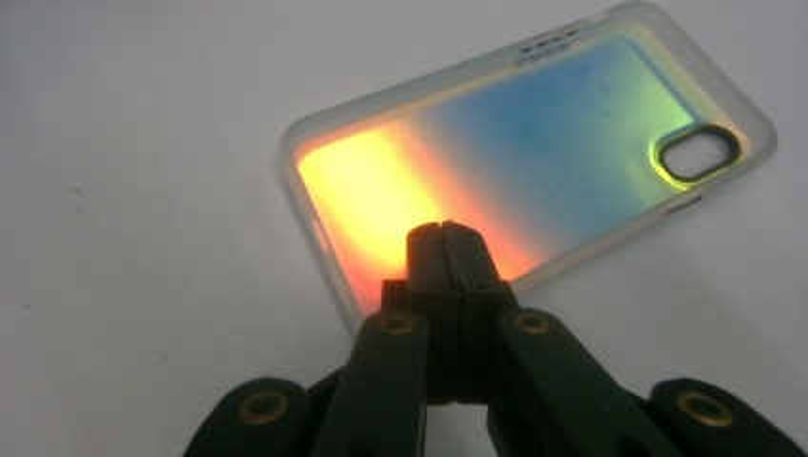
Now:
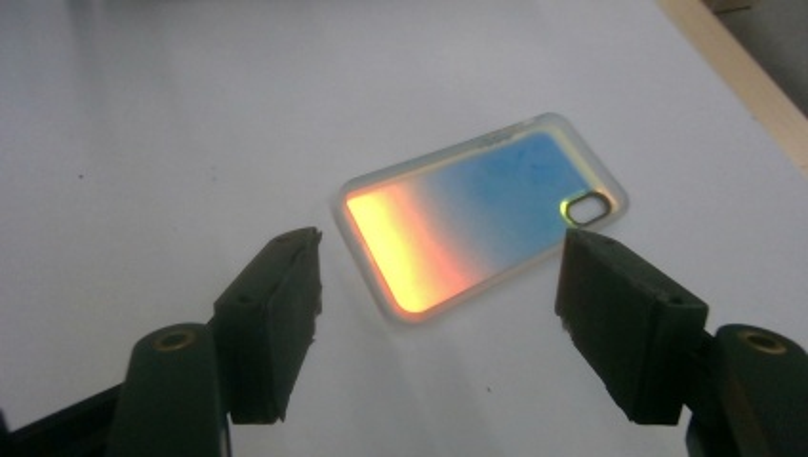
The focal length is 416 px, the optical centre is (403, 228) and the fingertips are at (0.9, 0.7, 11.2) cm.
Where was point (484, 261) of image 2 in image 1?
[526, 241]
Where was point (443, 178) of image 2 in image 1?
[454, 113]
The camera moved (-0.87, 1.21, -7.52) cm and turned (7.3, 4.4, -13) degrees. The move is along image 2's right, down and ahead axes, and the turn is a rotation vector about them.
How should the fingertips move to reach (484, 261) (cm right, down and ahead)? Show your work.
In image 1: (526, 241)
Lens distortion: small
Without the rotation = (526, 241) rotated by (-7.3, -4.4, 13) degrees = (482, 317)
Disparity in y = 317 - 261 = 56 px
Pixels from centre = 317 - 228 = 89 px
Depth = (focal length * move down - pixels from centre * move ahead) / disparity = (416 * 1.21 - 89 * (-7.52)) / 56 = (503.36 - (-669.28)) / 56 = 1172.64 / 56 = 20.9 cm
Right of the camera = (x - centre x) * depth / focal length = (484 - 403) * 20.9 / 416 = 4.1 cm
Down from the camera = (y - centre y) * depth / focal length = (261 - 228) * 20.9 / 416 = 1.7 cm
From the fingertips = (right, down, depth) - fingertips = (4.1, 1.7, 20.9) - (0.9, 0.7, 11.2) = (3.2, 1.0, 9.7) cm
Is that point where the fingertips would close? no
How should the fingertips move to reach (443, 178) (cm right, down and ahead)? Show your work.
In image 1: (454, 113)
Lens distortion: small
Without the rotation = (454, 113) rotated by (-7.3, -4.4, 13) degrees = (439, 179)
Disparity in x = 439 - 443 = -4 px, too small to triangulate
Depth by eye: about 22.8 cm
Right of the camera = (x - centre x) * depth / focal length = (443 - 403) * 22.8 / 416 = 2.2 cm
Down from the camera = (y - centre y) * depth / focal length = (178 - 228) * 22.8 / 416 = -2.7 cm
From the fingertips = (right, down, depth) - fingertips = (2.2, -2.7, 22.8) - (0.9, 0.7, 11.2) = (1.3, -3.4, 11.6) cm
Is that point where the fingertips would close? no
